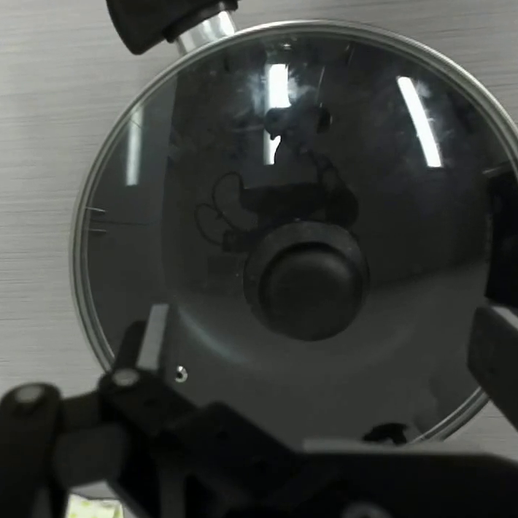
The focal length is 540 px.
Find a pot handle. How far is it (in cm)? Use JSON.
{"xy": [147, 26], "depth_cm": 27.1}
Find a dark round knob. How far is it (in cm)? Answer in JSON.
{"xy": [305, 267], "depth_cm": 23.9}
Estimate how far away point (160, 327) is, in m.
0.140
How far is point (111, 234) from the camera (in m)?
0.310
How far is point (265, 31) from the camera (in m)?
0.256
